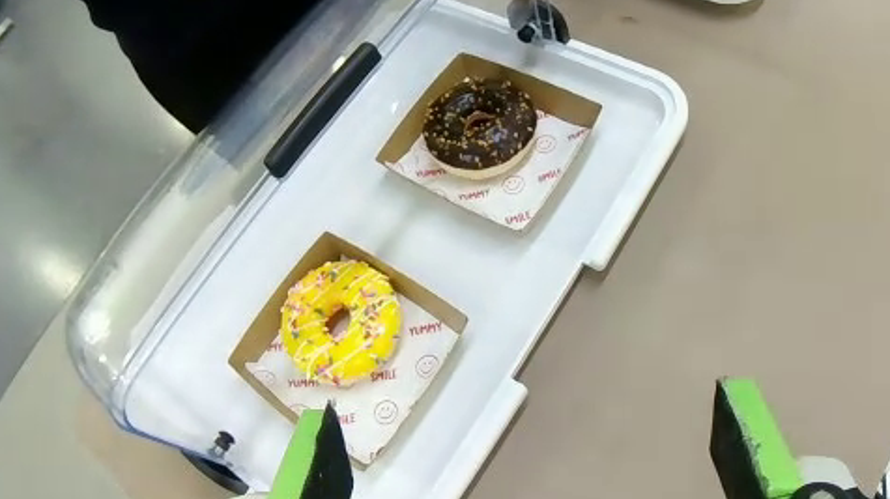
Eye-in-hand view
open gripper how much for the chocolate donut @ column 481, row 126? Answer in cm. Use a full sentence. For the chocolate donut @ column 481, row 126, the width is 9.0 cm.
